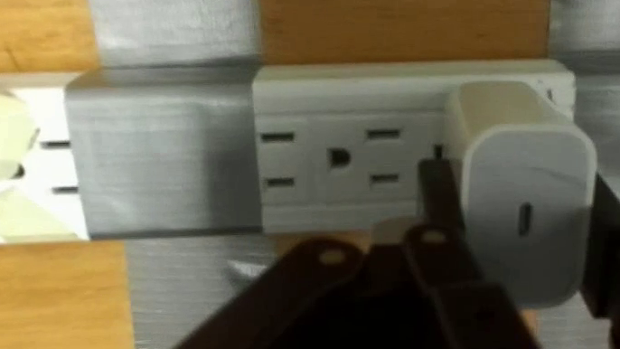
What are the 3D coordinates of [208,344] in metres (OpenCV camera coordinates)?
(-0.014, 0.024, 0.098)

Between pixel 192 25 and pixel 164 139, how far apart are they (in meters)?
0.04

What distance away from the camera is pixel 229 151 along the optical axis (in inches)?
7.03

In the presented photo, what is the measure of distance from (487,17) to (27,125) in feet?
0.41

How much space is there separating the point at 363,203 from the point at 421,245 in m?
0.06

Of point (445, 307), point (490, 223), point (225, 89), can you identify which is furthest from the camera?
point (225, 89)

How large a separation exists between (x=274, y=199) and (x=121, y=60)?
6.1cm

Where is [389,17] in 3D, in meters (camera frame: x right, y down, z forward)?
(0.023, -0.045, 0.188)

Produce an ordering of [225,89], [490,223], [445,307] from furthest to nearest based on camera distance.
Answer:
[225,89], [490,223], [445,307]

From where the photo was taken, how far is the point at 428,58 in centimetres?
19.0

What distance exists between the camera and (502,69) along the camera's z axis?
6.90 inches

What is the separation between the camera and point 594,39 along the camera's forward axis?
0.604 ft

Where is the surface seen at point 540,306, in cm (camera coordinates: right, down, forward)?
(5.2, 3.0, 14.3)

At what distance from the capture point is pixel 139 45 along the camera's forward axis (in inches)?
7.74

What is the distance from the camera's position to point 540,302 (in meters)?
0.14

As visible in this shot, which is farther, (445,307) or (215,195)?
(215,195)

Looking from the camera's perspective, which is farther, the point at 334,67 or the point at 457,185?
the point at 334,67

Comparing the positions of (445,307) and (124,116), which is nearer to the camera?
(445,307)

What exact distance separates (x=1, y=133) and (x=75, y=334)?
0.252 ft

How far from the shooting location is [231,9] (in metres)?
0.19

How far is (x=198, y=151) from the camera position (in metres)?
0.18

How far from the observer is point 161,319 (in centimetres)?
22.2

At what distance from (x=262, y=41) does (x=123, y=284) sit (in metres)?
0.09
